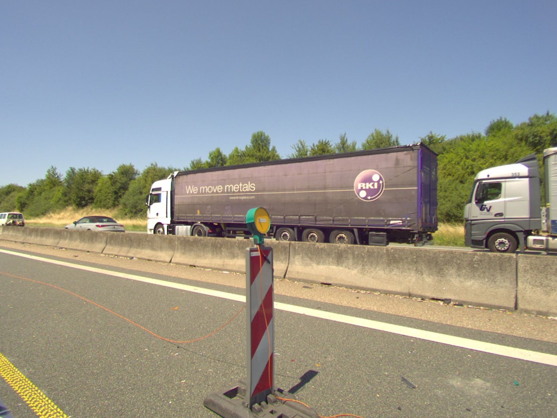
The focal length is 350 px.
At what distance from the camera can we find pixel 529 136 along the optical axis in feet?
86.7

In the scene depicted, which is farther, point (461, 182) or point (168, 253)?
point (461, 182)

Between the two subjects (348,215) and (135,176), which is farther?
(135,176)

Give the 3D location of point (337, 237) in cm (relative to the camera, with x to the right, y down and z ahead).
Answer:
(236, 111, 1426)

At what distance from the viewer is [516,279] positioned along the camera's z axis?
5343mm

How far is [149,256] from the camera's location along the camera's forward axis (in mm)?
10427

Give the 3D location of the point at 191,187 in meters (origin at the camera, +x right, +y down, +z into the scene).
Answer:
(-4.92, -1.17, 19.44)

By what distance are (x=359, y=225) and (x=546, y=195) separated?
26.8ft

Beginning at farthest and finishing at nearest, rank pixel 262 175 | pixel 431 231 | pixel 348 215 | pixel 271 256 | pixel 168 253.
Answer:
pixel 262 175 > pixel 348 215 > pixel 431 231 > pixel 168 253 > pixel 271 256

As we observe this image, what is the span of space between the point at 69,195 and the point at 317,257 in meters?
73.4

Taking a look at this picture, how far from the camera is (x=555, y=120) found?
26.2 meters

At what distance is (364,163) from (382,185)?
1102 millimetres

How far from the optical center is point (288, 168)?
15629 millimetres

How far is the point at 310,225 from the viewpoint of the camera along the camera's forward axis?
1486cm

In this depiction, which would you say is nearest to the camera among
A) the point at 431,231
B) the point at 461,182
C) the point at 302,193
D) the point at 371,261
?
the point at 371,261

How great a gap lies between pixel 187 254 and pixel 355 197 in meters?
7.10

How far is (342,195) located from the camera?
554 inches

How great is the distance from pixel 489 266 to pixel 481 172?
689cm

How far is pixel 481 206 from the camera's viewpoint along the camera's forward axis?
11.4 m

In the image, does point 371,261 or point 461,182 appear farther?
point 461,182

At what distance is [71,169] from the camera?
69.1 meters

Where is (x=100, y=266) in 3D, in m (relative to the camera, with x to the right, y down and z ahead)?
(-5.06, 1.58, 9.55)

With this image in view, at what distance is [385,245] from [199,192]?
10.3 metres
